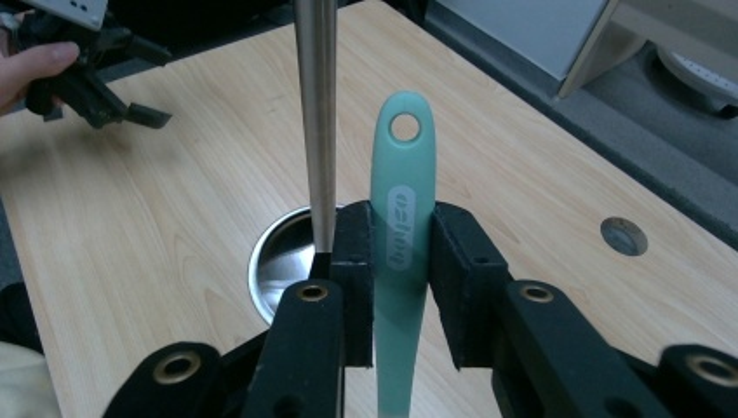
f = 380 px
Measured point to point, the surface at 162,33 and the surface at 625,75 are 183.0 centimetres apart.
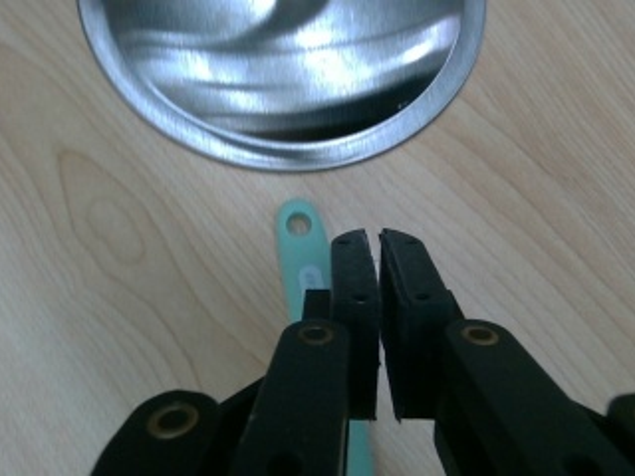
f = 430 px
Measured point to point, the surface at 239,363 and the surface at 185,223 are 4.9 centimetres apart.
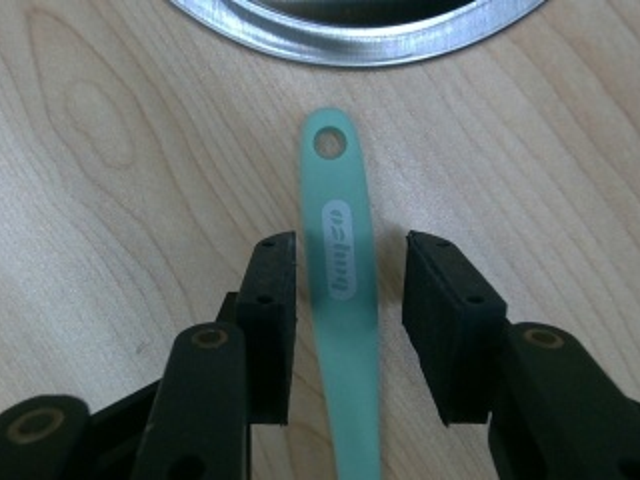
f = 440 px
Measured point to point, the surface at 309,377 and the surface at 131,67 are 9.5 centimetres apart.
